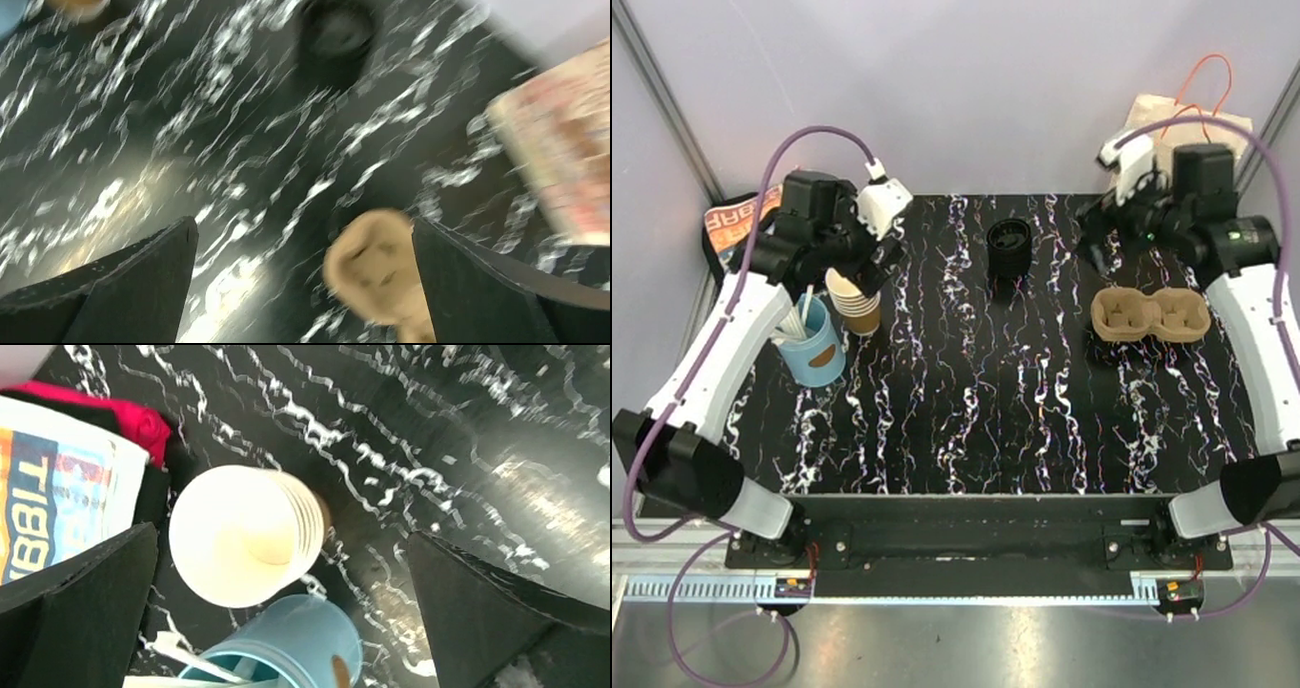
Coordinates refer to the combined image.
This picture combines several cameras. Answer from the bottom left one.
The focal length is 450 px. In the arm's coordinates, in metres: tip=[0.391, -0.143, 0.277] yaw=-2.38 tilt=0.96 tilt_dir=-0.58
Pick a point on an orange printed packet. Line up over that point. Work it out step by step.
Orange printed packet: at (24, 499)
Where the gripper would land: (374, 520)
Offset right in the image: about -0.348 m
Offset up in the image: about 0.014 m
Image right, in the arm's axes = (cos(yaw), sin(yaw)) = (cos(-2.38), sin(-2.38)) = (-0.724, -0.690)
Image up, in the arm's axes = (-sin(yaw), cos(yaw)) = (0.690, -0.724)
Move = offset right * image right + offset up * image up = -0.348 * (-0.724, -0.690) + 0.014 * (0.690, -0.724) = (0.262, 0.230) m
Target = tip + move = (0.391, -0.143) + (0.262, 0.230) = (0.653, 0.087) m
Distance to move = sqrt(0.262^2 + 0.230^2) = 0.349 m
Lined up to begin with (within 0.02 m)? 0.349 >= 0.02, so no
